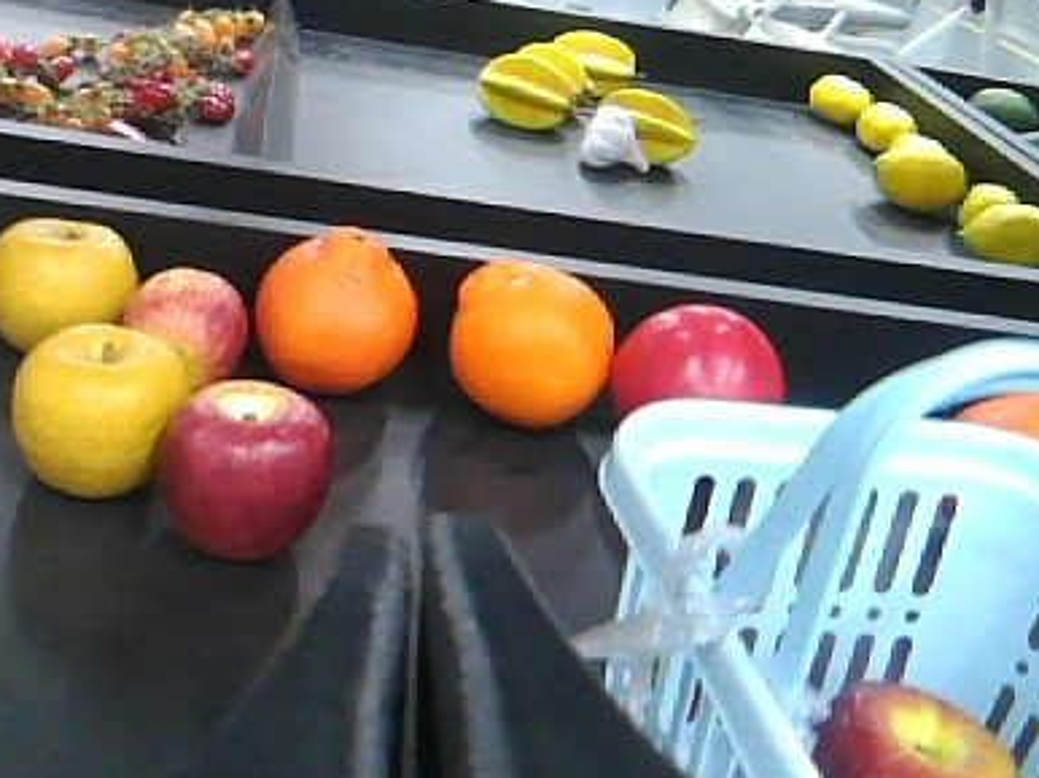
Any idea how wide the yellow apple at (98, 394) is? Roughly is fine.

7 centimeters

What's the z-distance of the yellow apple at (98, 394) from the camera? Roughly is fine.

60 centimeters

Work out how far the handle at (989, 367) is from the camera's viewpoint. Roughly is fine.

32 centimeters

